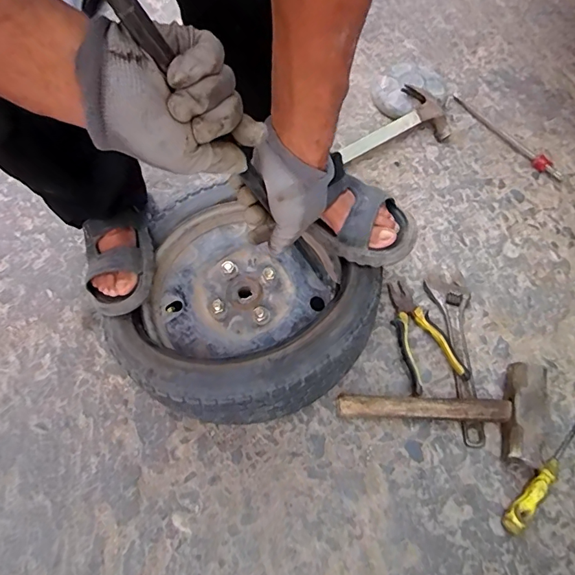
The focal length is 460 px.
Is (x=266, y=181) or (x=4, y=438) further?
(x=4, y=438)

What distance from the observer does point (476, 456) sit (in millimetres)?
664

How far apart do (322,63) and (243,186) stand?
142mm

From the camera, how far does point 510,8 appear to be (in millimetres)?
1088

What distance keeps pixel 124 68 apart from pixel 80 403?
59.3 centimetres

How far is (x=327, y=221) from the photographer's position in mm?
672

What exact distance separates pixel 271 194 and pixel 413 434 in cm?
44.9

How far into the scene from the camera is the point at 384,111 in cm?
94.0

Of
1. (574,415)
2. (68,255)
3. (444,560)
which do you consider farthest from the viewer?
(68,255)

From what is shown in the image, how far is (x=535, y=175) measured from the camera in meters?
0.873

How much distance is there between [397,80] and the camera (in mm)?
934

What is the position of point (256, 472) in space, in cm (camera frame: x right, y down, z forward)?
(-4.5, 27.2, 66.9)

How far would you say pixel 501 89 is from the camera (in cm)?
97.3

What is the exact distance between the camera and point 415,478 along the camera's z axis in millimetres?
656

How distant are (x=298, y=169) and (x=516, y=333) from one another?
1.735 feet

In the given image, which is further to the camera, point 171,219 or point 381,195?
point 171,219

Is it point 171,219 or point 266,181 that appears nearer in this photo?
point 266,181

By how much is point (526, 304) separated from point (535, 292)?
0.096 ft

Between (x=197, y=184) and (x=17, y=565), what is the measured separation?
670mm

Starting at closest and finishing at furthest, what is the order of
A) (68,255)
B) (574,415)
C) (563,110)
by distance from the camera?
(574,415) → (68,255) → (563,110)

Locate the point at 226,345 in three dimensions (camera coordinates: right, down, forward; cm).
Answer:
(-9.3, 8.8, 69.0)

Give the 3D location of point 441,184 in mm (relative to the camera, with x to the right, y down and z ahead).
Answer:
(294, -195, 867)

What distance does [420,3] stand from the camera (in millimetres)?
1093
